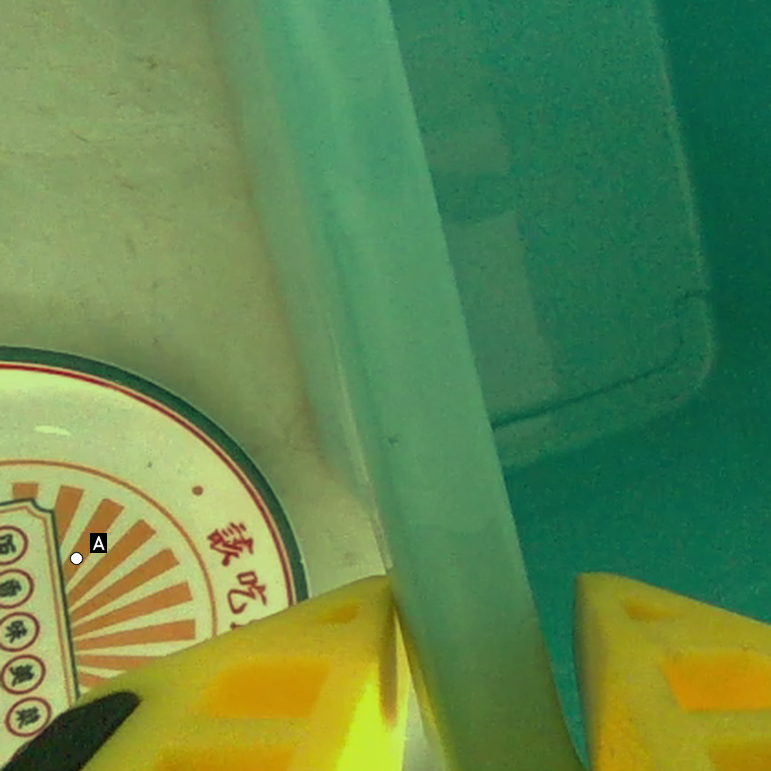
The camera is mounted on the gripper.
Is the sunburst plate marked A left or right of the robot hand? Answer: left
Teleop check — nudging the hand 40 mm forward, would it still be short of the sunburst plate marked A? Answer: yep
